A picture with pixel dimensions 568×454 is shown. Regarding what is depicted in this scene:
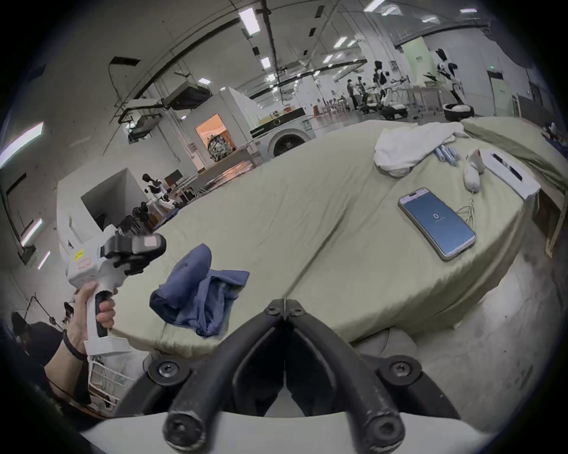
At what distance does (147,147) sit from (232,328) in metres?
6.911

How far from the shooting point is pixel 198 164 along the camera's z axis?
5.666 metres

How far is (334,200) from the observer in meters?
0.370

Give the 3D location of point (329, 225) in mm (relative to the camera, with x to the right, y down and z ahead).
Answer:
(88, -2, 315)

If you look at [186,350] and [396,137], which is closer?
[186,350]

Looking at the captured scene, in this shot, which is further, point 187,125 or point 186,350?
point 187,125

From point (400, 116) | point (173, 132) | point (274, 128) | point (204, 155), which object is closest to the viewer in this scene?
point (274, 128)

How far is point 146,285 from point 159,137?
6.995m

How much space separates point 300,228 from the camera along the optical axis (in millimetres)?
353

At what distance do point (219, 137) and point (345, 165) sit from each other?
1.508m

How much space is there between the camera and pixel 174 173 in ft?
16.229

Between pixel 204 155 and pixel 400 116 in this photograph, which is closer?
pixel 400 116

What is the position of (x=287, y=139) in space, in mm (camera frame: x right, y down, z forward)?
(39, -878, 1529)

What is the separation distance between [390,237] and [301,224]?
187 millimetres

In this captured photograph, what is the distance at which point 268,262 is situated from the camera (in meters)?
0.317

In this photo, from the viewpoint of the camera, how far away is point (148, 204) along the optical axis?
3280mm

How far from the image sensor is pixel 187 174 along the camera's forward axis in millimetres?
5649

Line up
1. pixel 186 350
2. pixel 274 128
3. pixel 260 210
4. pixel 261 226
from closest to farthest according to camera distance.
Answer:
pixel 186 350 → pixel 261 226 → pixel 260 210 → pixel 274 128

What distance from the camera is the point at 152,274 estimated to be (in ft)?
1.771

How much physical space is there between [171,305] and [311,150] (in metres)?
0.870

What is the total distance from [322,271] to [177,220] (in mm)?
1129

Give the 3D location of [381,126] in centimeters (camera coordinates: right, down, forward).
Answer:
(52.7, -55.0, 70.6)

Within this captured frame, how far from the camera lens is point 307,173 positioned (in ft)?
1.876
